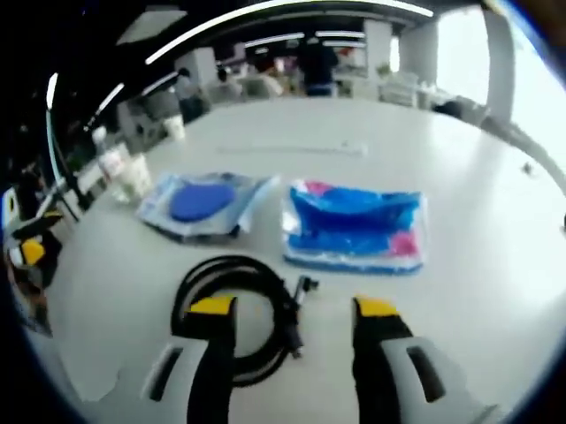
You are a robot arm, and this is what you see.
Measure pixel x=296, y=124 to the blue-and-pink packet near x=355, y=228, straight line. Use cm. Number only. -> 36.7
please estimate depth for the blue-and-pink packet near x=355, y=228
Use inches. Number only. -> 6.7
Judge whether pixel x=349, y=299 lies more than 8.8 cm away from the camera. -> yep
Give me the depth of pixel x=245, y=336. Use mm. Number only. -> 120
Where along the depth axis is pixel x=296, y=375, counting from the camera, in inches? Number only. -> 3.8
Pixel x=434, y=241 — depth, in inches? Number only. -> 6.2
